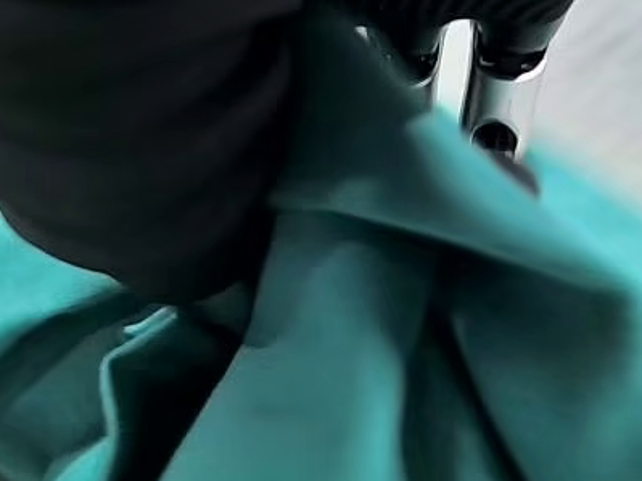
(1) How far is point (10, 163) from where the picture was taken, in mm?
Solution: 81 mm.
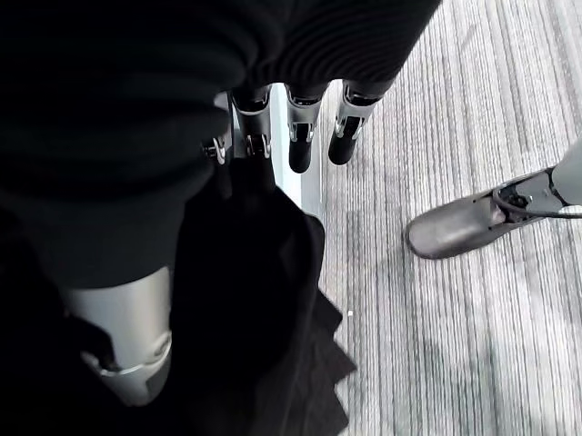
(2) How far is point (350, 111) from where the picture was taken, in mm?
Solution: 133 mm.
